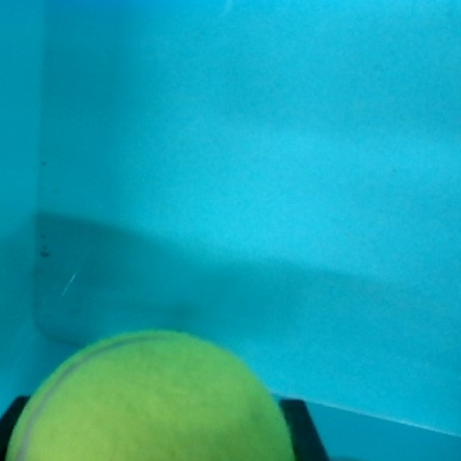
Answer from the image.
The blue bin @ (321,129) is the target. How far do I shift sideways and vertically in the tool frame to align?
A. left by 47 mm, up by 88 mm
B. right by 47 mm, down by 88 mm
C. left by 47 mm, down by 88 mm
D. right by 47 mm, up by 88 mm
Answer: D
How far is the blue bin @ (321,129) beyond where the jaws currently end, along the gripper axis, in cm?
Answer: 0.6 cm
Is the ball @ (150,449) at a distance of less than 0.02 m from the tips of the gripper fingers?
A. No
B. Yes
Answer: A
